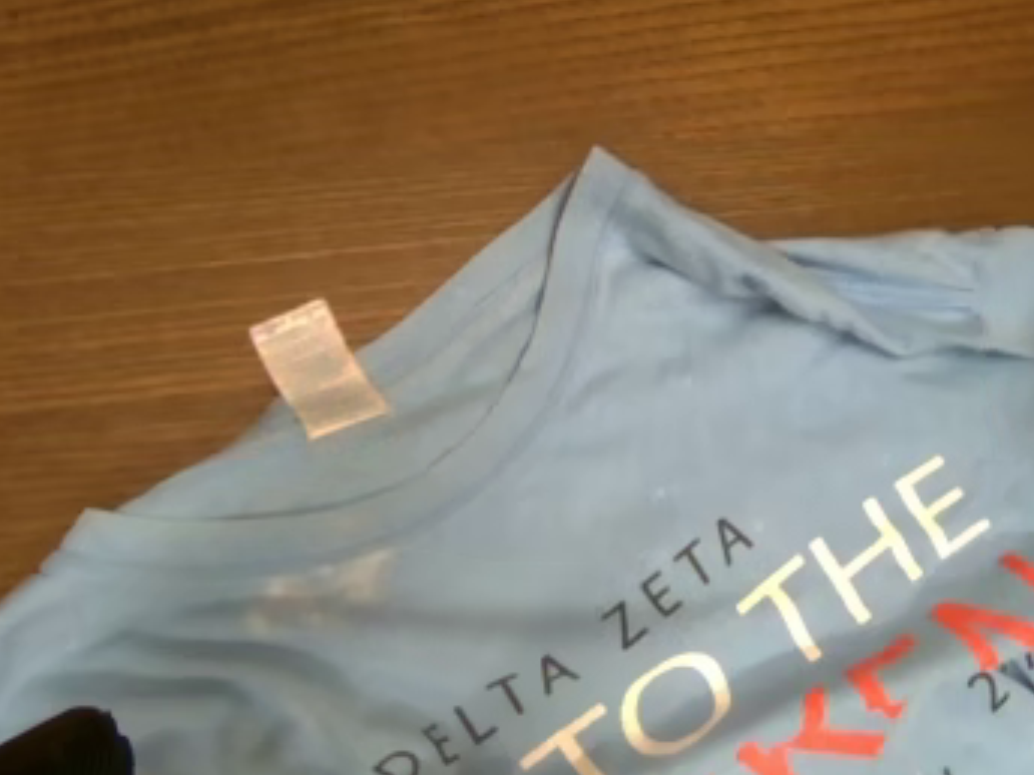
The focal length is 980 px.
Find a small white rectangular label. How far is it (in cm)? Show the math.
Location: (305, 352)
Edges: (282, 313), (348, 424)
Size in the image = √((348 - 282)² + (424 - 313)²) = 129 px
Actual size ≈ 4.4 cm
Distance from the camera = focal length × actual size / size in the image = 980 × 4.4 / 129 = 33.4 cm
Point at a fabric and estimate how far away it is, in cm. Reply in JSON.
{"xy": [605, 662], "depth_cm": 31.9}
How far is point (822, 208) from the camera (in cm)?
37.0
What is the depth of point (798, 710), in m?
0.323
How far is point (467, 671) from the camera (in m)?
0.311
